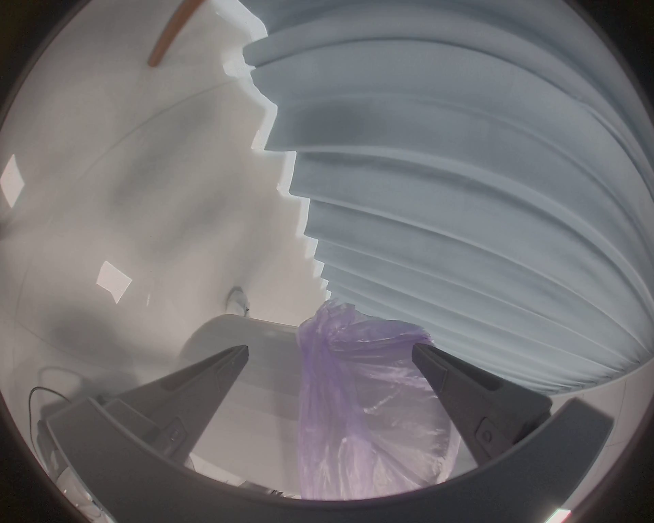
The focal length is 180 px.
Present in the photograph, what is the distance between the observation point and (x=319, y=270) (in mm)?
1057

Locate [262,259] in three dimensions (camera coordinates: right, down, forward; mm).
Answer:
(-234, -9, 617)

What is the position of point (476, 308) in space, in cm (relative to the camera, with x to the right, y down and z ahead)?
(62.1, 19.6, 58.6)

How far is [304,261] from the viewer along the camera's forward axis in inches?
34.75

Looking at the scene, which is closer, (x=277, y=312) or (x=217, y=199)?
(x=217, y=199)

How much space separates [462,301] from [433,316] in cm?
21.9

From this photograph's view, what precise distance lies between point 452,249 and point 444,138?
0.368m

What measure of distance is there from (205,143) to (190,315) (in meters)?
0.444

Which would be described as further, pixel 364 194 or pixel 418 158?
pixel 364 194

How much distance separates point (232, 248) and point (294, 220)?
289 mm

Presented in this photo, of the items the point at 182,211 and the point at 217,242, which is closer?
the point at 182,211

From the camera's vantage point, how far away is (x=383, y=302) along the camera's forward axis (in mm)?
901

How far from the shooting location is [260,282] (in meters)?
0.644

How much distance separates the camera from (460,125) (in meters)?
0.236

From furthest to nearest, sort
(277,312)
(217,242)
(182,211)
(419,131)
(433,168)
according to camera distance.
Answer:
(277,312), (217,242), (433,168), (182,211), (419,131)

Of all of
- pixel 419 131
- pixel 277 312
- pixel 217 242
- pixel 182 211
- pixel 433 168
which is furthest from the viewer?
pixel 277 312

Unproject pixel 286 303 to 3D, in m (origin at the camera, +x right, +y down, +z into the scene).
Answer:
(-0.205, 0.211, 0.864)

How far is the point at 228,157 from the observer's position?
362 millimetres

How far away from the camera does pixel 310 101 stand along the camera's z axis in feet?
1.130

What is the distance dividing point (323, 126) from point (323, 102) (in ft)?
0.240

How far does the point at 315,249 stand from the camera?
0.922m

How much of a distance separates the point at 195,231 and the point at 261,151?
0.951 feet

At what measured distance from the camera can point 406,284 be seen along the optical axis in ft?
2.308
